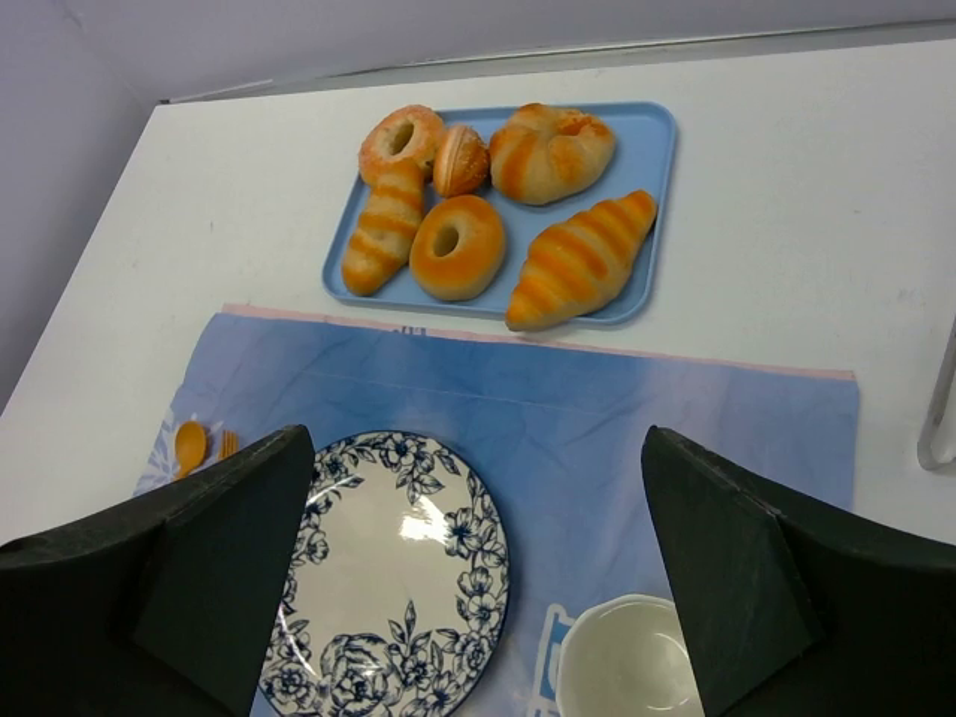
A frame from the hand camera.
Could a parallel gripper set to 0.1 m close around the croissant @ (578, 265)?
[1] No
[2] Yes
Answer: 2
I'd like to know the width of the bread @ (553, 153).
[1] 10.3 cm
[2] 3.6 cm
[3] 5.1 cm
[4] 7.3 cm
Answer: 1
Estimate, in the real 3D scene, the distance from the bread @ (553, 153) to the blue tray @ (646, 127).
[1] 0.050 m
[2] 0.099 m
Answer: 2
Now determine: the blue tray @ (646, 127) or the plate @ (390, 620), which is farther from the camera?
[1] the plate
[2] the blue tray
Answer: 2
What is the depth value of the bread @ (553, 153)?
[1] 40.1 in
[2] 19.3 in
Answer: 2
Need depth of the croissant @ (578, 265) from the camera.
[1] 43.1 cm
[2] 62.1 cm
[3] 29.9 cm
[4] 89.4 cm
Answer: 1
